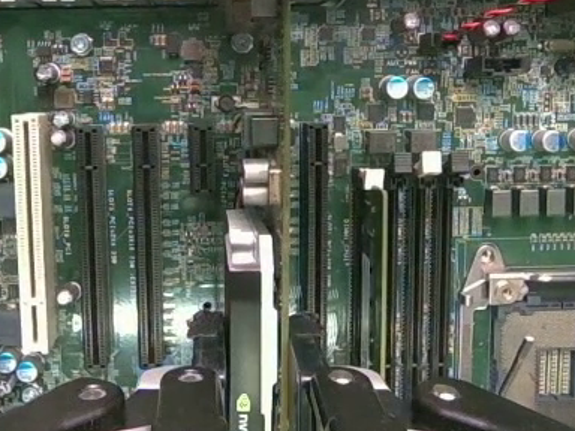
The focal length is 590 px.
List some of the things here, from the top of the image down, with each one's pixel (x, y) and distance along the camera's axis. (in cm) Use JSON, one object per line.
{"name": "white pci slot", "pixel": [30, 132], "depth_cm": 20.5}
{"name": "black expansion slot", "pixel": [199, 135], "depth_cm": 21.6}
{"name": "black expansion slot", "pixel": [145, 139], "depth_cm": 21.7}
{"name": "silver capacitor", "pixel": [544, 139], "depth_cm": 21.5}
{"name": "black expansion slot", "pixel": [313, 175], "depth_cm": 21.8}
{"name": "black expansion slot", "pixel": [96, 303], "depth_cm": 22.1}

